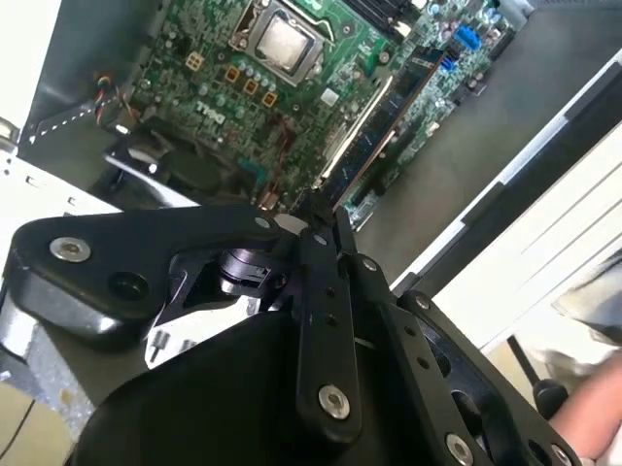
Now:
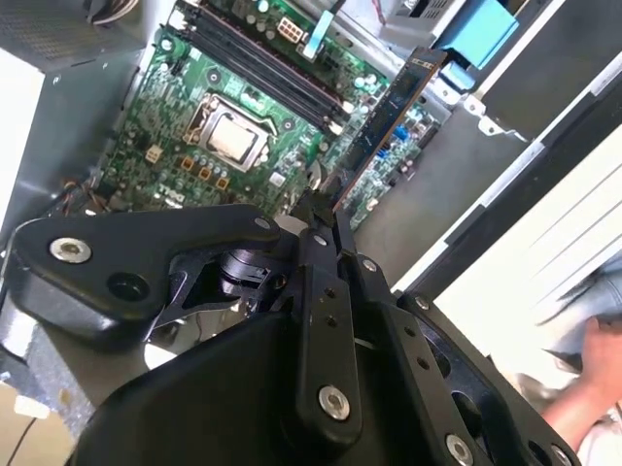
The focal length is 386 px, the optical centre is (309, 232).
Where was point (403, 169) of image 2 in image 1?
[471, 84]
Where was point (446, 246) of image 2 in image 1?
[566, 121]
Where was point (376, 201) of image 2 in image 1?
[437, 125]
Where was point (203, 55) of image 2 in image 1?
out of view
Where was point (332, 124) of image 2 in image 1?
[399, 24]
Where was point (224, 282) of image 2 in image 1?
on the gripper
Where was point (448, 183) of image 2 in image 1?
[539, 80]
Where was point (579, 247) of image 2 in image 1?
out of view
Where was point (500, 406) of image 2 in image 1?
on the gripper
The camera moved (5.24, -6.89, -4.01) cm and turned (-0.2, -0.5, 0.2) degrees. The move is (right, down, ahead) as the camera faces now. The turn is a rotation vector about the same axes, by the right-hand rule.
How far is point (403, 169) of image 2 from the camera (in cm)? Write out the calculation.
Same point in image 1: (471, 84)
Lens distortion: small
Without the rotation = (471, 84) rotated by (0.2, 0.5, -0.2) degrees = (475, 81)
Parallax in y = 81 − 169 = -88 px
Pixels from centre = 81 − 232 = -151 px
Depth = (focal length × move down − pixels from centre × move ahead) / parallax = (386 × (-6.89) − (-151) × (-4.01)) / (-88) = (-2659.54 − 605.51) / (-88) = -3265.05 / (-88) = 37.1 cm
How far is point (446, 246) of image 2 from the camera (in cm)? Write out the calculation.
Same point in image 1: (566, 121)
Lens distortion: small
Without the rotation = (566, 121) rotated by (0.2, 0.5, -0.2) degrees = (571, 118)
Parallax in y = 118 − 246 = -128 px
Pixels from centre = 118 − 232 = -114 px
Depth = (focal length × move down − pixels from centre × move ahead) / parallax = (386 × (-6.89) − (-114) × (-4.01)) / (-128) = (-2659.54 − 457.14) / (-128) = -3116.68 / (-128) = 24.3 cm
